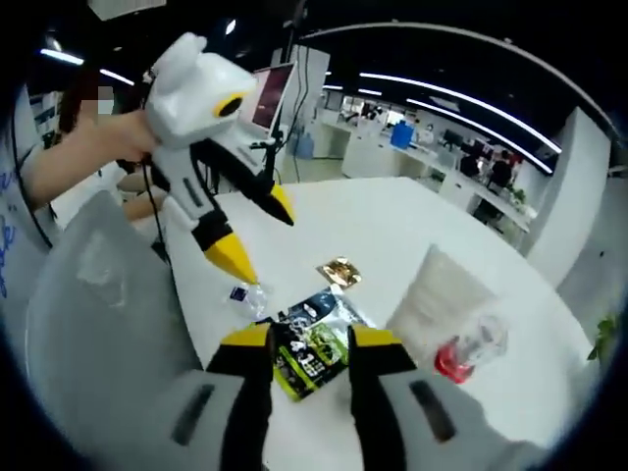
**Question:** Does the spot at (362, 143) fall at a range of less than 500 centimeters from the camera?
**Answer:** yes

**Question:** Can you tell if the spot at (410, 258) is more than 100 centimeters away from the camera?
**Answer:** no

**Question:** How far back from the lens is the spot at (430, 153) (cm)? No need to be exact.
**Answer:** 293 centimeters

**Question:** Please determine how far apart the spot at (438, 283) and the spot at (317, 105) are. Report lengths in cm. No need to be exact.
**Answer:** 429 centimeters

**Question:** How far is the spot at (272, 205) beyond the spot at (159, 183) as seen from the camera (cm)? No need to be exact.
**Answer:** 9 centimeters

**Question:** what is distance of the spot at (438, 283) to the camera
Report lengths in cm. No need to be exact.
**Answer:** 11 centimeters

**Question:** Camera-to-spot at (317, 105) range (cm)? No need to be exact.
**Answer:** 353 centimeters

